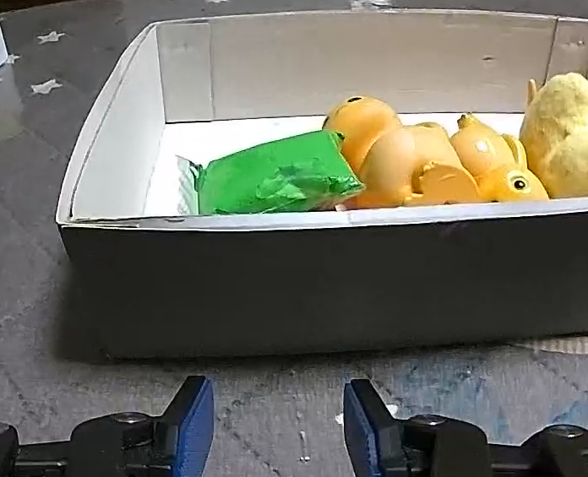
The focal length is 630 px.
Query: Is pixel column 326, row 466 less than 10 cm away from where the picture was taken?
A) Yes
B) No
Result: B)
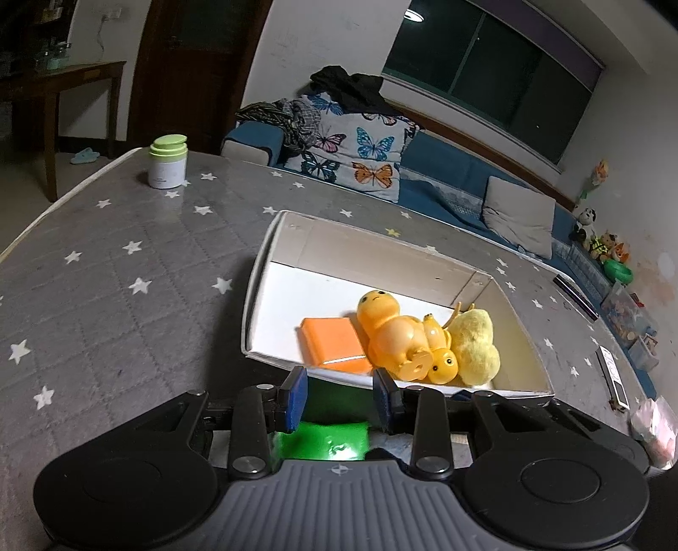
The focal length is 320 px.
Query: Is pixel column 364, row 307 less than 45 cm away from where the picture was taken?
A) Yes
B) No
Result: A)
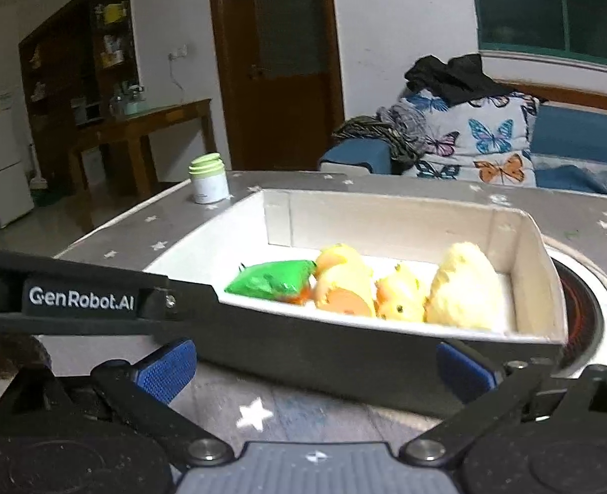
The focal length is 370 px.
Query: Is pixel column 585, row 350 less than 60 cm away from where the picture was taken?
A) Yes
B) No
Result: A)
